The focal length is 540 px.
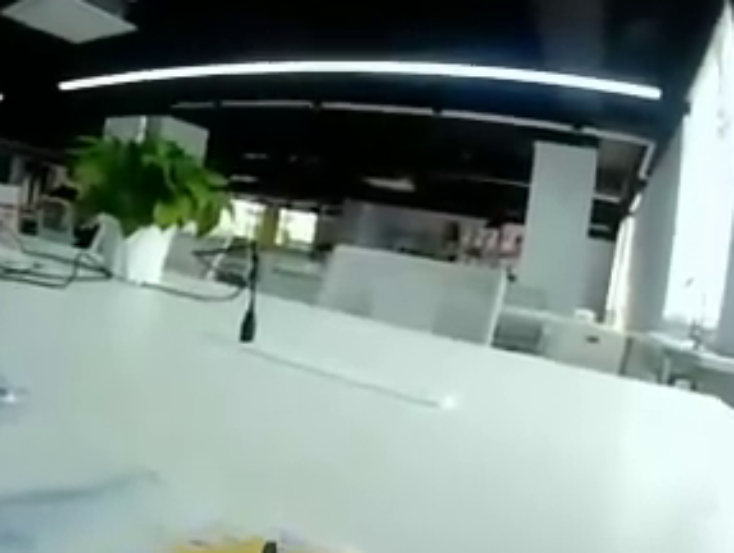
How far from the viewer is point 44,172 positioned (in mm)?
4761

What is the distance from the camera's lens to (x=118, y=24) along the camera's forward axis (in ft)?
11.992

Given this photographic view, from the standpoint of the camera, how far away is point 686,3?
2.535m

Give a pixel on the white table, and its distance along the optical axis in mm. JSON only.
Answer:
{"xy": [679, 526], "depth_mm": 272}

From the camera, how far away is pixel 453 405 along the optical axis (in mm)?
519

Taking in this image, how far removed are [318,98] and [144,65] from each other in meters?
1.653

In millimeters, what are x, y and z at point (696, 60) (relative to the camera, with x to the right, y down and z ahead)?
(2338, -1481, 3051)

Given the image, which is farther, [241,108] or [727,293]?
[241,108]

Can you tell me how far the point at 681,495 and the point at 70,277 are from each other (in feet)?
3.070

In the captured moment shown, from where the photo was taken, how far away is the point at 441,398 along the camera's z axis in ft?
1.782

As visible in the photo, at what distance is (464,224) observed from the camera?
5.106 metres

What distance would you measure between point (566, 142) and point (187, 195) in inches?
186.00

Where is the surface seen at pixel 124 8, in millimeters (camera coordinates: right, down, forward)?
(-1856, -2146, 3605)

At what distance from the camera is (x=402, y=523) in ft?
0.817

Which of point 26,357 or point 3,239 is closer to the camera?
point 26,357

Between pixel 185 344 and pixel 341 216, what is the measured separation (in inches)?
189.28

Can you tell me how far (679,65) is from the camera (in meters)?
3.182

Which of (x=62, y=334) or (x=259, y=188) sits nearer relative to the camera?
(x=62, y=334)
